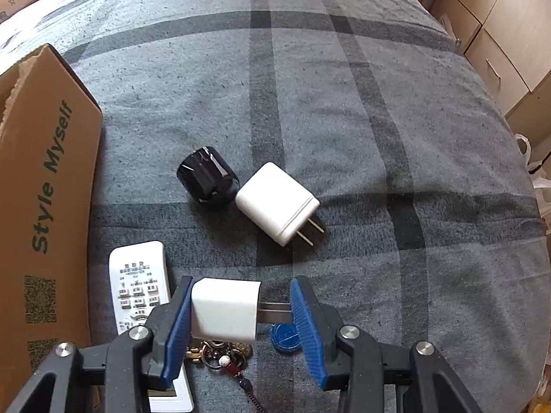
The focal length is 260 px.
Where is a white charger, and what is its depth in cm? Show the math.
Location: (271, 199)
Endpoints: (264, 230), (303, 187)
Apparent span = √((303 − 264)² + (230 − 187)²) = 58 px
Physical span ≈ 4.3 cm
Distance from the camera = focal length × physical span / apparent span = 260 × 4.3 / 58 = 19.3 cm
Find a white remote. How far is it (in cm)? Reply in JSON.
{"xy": [139, 285], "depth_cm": 17.6}
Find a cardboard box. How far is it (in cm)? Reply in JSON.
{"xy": [19, 226], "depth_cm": 12.2}
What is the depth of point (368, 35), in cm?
27.2
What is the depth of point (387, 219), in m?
0.192
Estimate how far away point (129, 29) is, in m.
0.306
